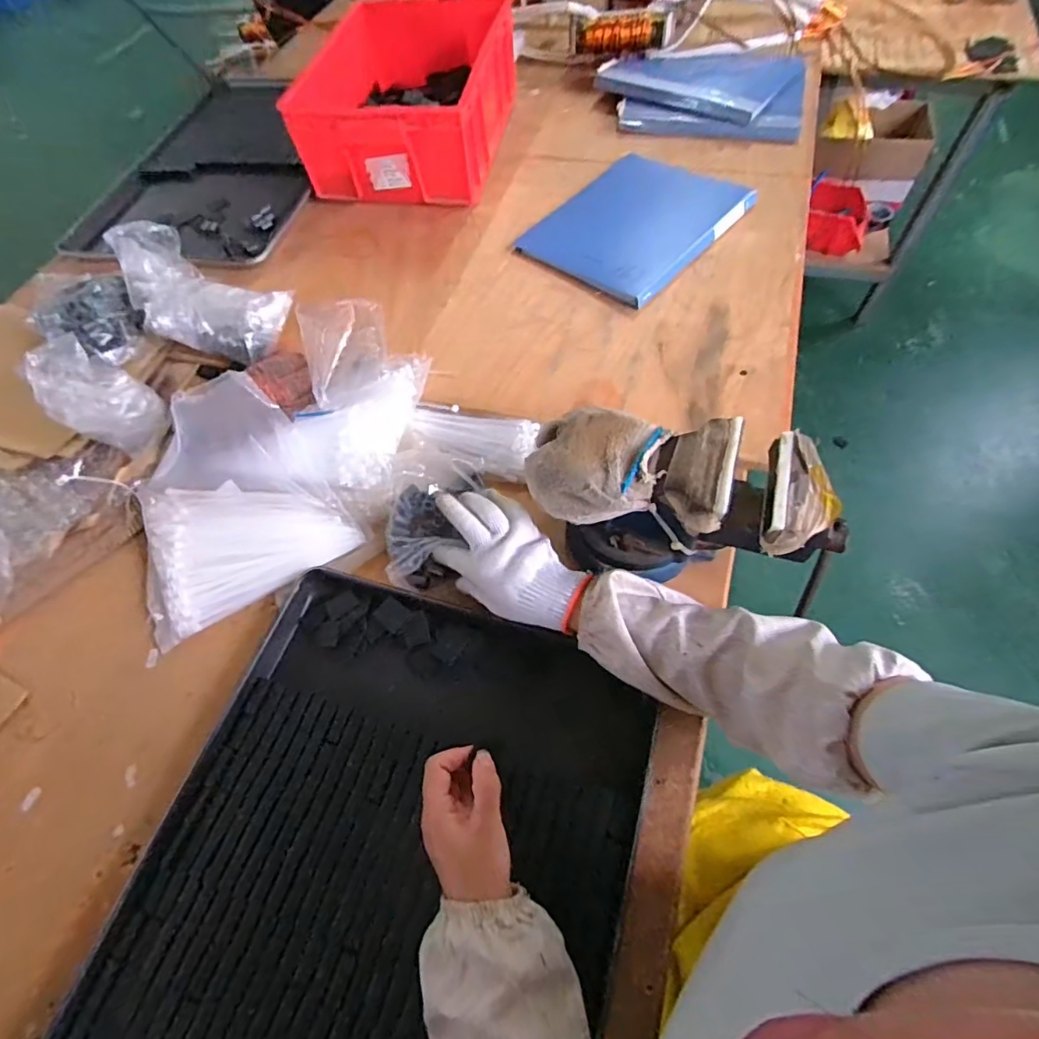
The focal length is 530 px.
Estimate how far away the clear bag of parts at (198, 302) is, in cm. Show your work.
Edges: (104, 237), (280, 335)
True size ≈ 28.5 cm
Apparent size = sqrt((280 - 104)^2 + (335 - 237)^2) = 201 px
Depth = focal length * true size / apparent size = 530 * 28.5 / 201 = 75.1 cm
